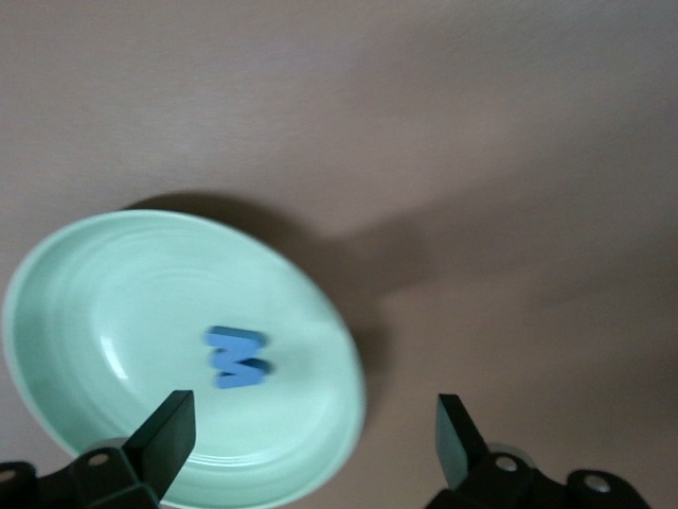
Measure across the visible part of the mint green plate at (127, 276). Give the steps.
Real size ≈ 19.6 cm
Edge pixels: (16, 272), (354, 444)
Size in pixels = √((354 − 16)² + (444 − 272)²) = 379 px
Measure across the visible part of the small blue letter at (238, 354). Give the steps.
Real size ≈ 2.9 cm
Edge pixels: (210, 359), (259, 352)
Size in pixels = √((259 − 210)² + (359 − 352)²) = 49 px
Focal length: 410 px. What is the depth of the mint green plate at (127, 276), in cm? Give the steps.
Distance = focal length × real size / size in pixels = 410 × 19.6 / 379 = 21.2 cm
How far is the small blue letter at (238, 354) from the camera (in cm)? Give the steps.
Distance = focal length × real size / size in pixels = 410 × 2.9 / 49 = 24.3 cm
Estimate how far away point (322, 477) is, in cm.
23.6
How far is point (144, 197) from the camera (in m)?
0.214
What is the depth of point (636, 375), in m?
0.227
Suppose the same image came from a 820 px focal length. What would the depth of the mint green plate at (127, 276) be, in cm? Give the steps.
Distance = focal length × real size / size in pixels = 820 × 19.6 / 379 = 42.4 cm
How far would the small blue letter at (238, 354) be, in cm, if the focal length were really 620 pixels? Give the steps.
Distance = focal length × real size / size in pixels = 620 × 2.9 / 49 = 36.7 cm
